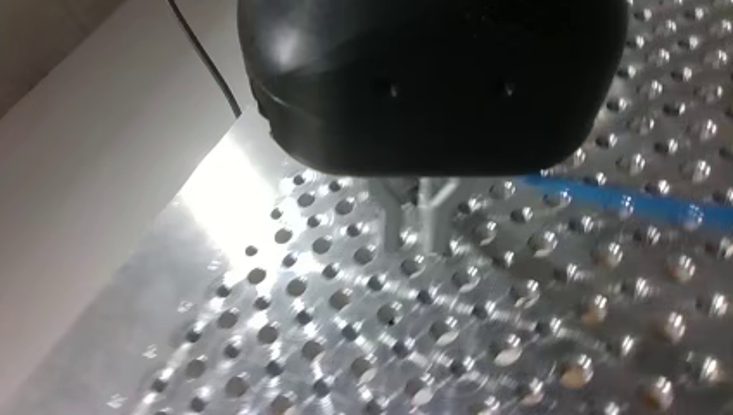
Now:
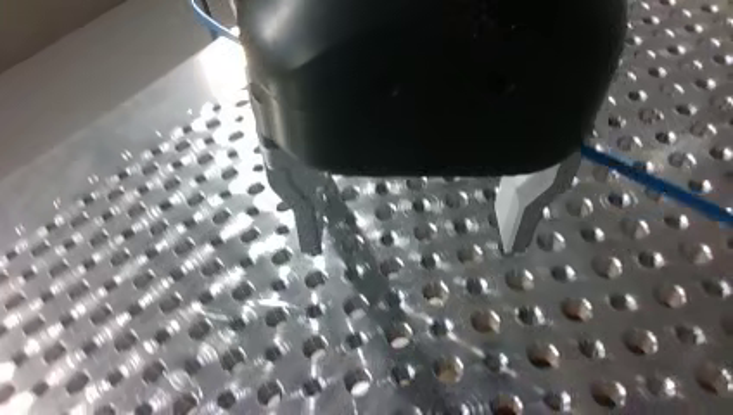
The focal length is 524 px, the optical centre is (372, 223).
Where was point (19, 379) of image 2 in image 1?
out of view
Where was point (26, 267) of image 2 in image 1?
out of view
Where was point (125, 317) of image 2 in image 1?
out of view
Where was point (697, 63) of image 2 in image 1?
out of view
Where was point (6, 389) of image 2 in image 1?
out of view
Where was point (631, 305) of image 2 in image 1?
out of view
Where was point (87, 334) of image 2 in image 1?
out of view
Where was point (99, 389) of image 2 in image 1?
out of view
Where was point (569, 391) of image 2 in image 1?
out of view
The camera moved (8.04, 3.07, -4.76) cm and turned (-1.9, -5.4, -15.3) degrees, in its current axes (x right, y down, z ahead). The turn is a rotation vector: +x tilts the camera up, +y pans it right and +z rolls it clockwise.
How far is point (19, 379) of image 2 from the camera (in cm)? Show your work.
In image 1: out of view, so can't triangulate
Estimated depth ≈ 19.0 cm
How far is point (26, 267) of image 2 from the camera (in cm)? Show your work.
In image 1: out of view, so can't triangulate
Estimated depth ≈ 23.0 cm
